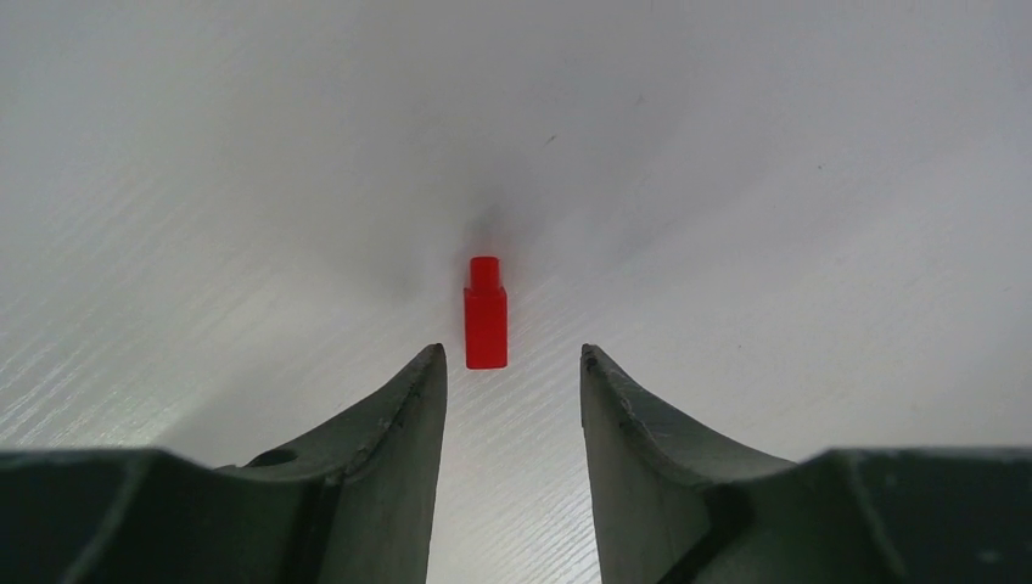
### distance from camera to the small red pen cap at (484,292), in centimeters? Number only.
15.8

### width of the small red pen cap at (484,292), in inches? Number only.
0.5

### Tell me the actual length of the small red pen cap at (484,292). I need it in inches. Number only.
1.3

